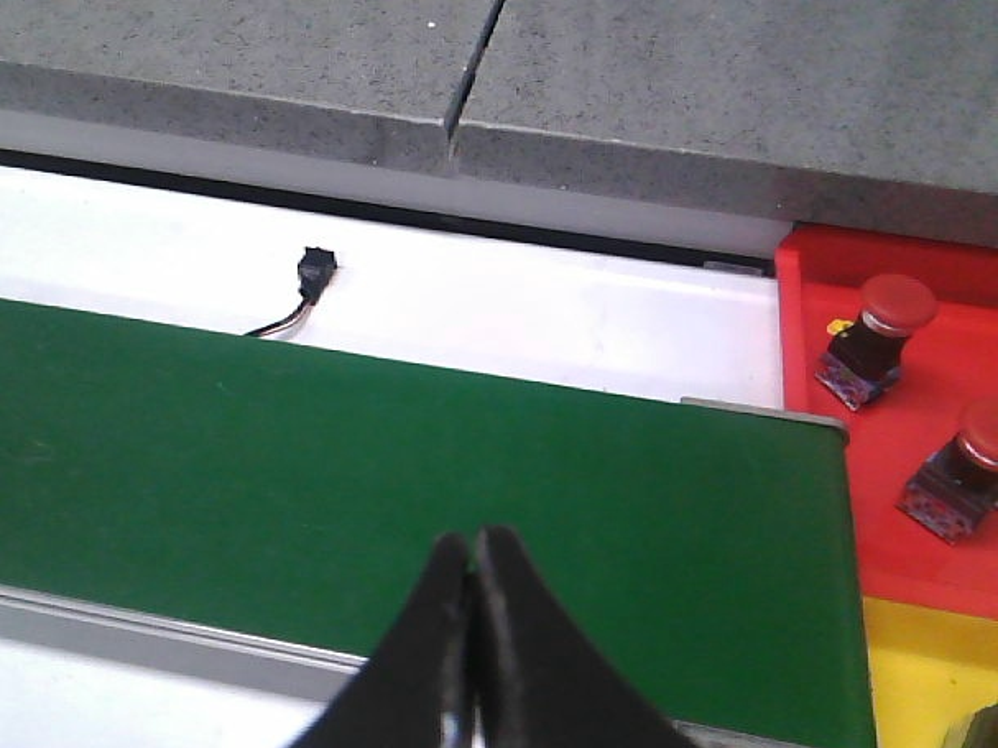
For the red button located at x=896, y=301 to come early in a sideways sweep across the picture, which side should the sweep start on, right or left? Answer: Right
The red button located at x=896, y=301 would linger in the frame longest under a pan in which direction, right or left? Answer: Right
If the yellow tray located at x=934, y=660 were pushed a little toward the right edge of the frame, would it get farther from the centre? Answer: Yes
